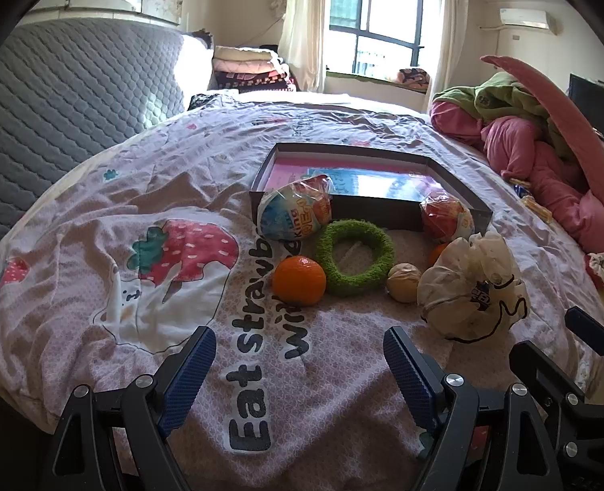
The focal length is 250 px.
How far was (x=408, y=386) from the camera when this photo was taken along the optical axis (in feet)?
0.251

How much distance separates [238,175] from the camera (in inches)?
14.09

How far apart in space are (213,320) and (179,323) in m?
0.027

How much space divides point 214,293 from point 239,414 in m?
0.092

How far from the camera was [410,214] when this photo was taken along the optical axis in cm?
25.3

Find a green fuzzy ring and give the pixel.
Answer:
(354,257)

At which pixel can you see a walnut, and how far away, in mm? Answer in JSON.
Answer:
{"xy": [403, 282], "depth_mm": 181}

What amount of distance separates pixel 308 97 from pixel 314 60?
142.0 cm

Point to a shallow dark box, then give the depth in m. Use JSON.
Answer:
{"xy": [376, 206], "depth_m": 0.250}

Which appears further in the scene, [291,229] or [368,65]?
[368,65]

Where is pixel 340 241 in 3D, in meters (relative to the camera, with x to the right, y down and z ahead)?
(0.036, -0.003, 0.228)

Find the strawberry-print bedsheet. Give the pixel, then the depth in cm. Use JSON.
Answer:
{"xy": [104, 211], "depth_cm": 26.1}

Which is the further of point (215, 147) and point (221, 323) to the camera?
point (215, 147)

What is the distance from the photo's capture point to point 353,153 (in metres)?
0.434

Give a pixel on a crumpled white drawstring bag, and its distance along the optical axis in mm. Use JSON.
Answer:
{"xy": [472, 286], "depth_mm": 145}

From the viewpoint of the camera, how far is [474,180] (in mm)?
465

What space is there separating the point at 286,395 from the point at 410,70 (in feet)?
10.830

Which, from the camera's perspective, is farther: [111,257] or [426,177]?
[426,177]

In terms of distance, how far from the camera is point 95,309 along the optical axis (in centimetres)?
15.3

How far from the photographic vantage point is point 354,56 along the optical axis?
2.684 metres

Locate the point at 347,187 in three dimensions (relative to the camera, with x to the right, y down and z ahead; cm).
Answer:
(6.3, -8.1, 33.7)

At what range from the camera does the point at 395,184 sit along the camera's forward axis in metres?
0.360
